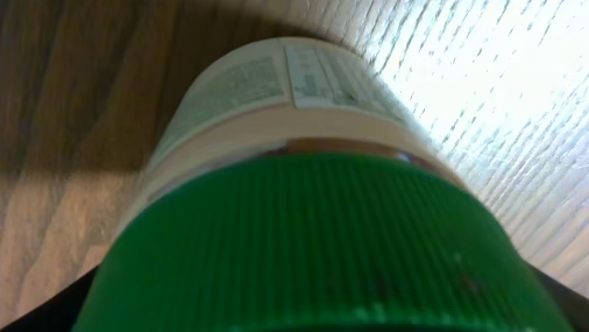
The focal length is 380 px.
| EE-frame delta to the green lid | right: 4mm, then up: 37mm, then back: 34mm |
